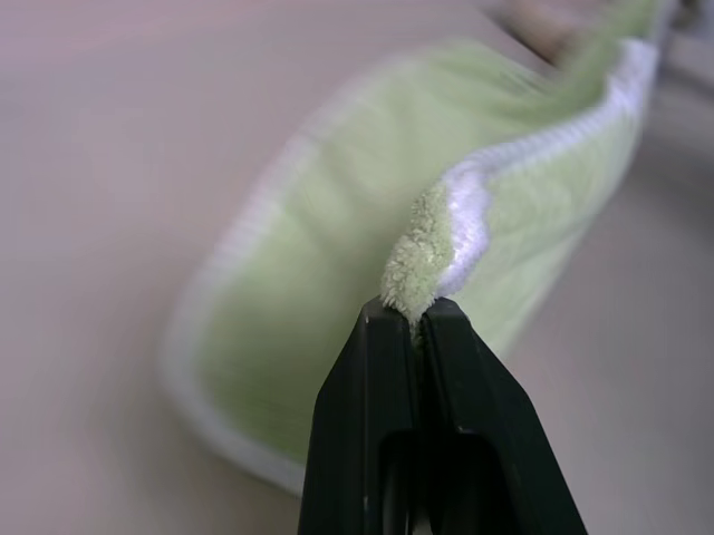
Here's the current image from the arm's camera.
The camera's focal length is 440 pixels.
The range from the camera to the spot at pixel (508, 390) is 6.5 centimetres.
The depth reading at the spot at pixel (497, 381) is 6.6 centimetres.
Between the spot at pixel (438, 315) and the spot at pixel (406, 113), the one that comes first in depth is the spot at pixel (438, 315).
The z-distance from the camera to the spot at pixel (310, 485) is 5.6 centimetres.
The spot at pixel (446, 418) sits 6.0 centimetres from the camera.
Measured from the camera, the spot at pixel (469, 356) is 6.9 centimetres away.
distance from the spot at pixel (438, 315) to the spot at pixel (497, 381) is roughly 1.5 centimetres
